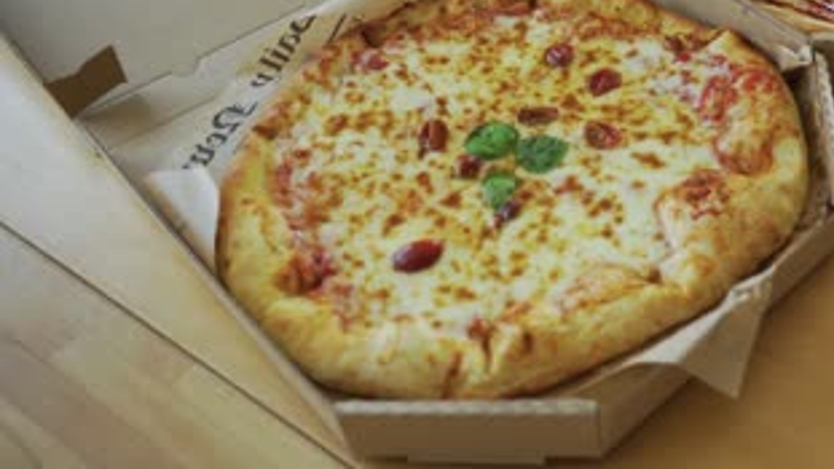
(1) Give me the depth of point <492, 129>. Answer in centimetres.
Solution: I'd say 101.1 cm.
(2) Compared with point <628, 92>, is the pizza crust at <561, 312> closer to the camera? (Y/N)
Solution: Y.
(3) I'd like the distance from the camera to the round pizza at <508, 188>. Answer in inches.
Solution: Maybe 38.5 in.
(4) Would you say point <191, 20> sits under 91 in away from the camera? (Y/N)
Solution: Y.
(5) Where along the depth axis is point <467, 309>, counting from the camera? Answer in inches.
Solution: Somewhere near 36.0 in.
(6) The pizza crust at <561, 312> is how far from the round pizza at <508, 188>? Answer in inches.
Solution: Roughly 4.3 in in a straight line.
